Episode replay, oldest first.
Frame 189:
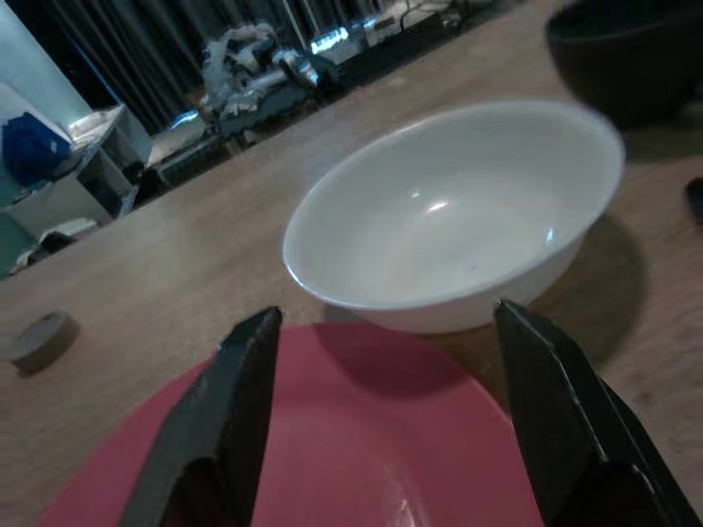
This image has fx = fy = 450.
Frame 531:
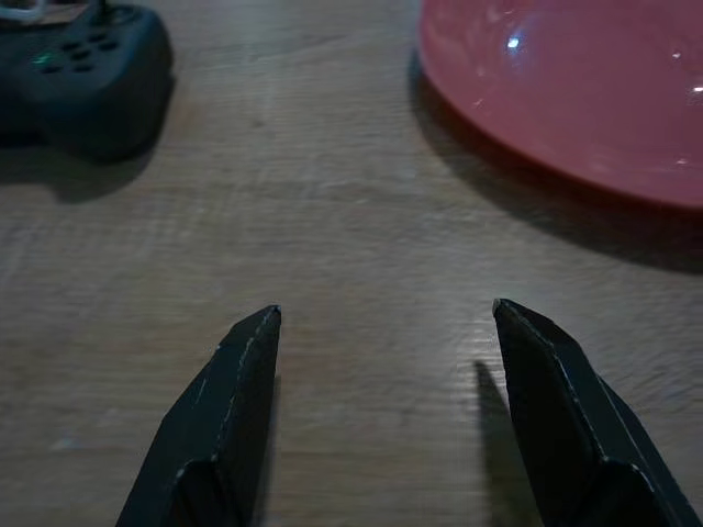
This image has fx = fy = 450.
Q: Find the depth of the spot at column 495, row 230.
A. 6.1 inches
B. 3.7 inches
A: A
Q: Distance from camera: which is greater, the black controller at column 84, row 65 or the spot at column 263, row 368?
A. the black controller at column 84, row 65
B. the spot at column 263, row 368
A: A
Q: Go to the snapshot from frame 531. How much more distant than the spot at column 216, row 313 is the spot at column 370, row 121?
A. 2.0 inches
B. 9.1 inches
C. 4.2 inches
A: A
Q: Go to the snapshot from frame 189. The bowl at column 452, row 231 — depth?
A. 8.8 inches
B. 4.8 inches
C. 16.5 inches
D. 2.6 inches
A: A
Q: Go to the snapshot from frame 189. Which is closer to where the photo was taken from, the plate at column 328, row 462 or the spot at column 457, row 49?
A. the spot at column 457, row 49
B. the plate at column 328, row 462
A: B
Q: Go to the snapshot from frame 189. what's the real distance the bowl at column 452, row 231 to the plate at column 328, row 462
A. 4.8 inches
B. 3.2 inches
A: A
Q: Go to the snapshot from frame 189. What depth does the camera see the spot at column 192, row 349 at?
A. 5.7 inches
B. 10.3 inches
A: B
